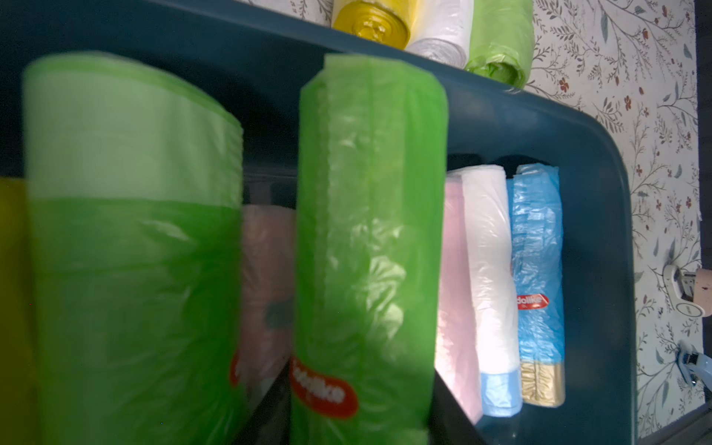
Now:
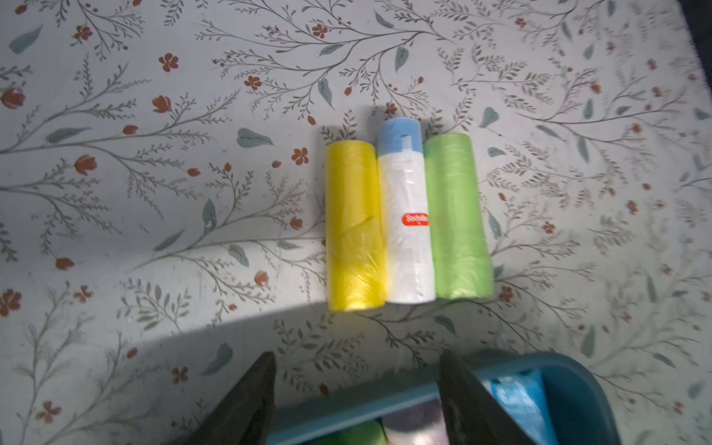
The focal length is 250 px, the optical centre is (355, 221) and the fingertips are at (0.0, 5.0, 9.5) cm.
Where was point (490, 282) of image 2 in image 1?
[529, 58]
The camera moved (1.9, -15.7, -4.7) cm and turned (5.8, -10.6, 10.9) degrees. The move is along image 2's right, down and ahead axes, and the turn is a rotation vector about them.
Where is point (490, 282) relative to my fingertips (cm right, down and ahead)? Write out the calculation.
Match in image 1: (529, 58)
Lens distortion: small
With the camera's turn undone = (529, 58) rotated by (-5.8, 10.6, -10.9) degrees = (555, 36)
Parallax in y = 36 - 282 = -246 px
Pixels from centre = 36 - 221 = -185 px
Depth = (focal length · move down - pixels from centre · move ahead) / parallax = (250 · (-15.7) - (-185) · (-4.7)) / (-246) = (-3925 - 869.5) / (-246) = -4794.5 / (-246) = 19.5 cm
Right of the camera ≈ 10.5 cm
Down from the camera ≈ 4.5 cm
Offset = (right, down, depth) - fingertips = (10.5, 4.5, 19.5) - (0.0, 5.0, 9.5) = (10.5, -0.5, 10.0) cm
Between the fingers? no
